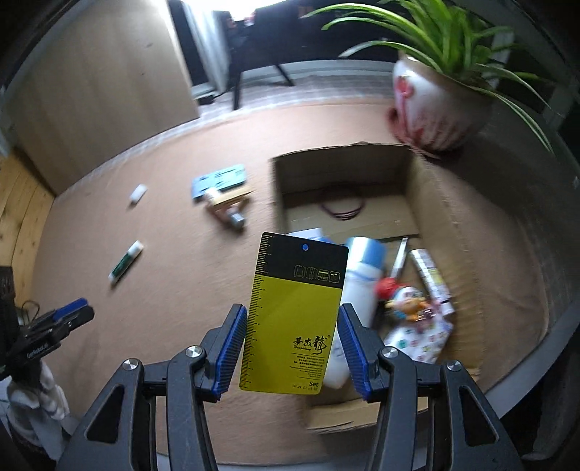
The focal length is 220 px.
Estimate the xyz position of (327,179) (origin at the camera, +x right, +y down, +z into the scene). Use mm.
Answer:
(59, -119, 354)

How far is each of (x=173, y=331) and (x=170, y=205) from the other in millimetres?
240

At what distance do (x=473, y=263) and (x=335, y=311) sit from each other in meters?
0.355

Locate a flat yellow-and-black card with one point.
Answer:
[294,315]

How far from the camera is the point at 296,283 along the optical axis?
11.4cm

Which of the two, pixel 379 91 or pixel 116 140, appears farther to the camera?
pixel 379 91

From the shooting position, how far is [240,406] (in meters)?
0.255

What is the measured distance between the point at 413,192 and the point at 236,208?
0.303 meters

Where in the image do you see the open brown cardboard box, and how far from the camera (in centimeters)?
(444, 230), 26.5 centimeters

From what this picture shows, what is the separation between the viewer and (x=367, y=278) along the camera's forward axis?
10.02 inches

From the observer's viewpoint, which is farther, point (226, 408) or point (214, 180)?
point (214, 180)

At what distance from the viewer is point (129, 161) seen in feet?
1.548

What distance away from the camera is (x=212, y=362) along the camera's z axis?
0.233 ft

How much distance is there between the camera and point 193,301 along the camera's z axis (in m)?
0.315

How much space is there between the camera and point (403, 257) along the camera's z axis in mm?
309

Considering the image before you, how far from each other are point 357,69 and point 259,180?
1697 millimetres

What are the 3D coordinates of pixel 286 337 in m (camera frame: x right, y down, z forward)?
(-0.003, 0.045, 0.112)

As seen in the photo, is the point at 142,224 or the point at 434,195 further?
the point at 142,224

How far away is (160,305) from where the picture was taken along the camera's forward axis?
316mm
